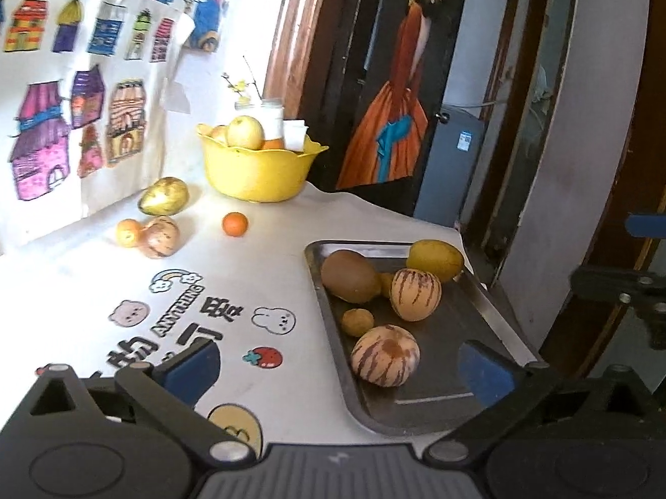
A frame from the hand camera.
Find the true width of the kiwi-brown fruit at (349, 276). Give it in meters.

0.066 meters

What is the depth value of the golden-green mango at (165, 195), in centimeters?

45.5 centimeters

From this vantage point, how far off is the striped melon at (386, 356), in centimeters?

26.6 centimeters

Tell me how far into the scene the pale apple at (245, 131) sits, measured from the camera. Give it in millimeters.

484 millimeters

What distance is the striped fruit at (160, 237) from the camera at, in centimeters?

35.9 centimeters

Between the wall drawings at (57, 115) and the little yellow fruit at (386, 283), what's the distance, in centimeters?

38.5 centimeters

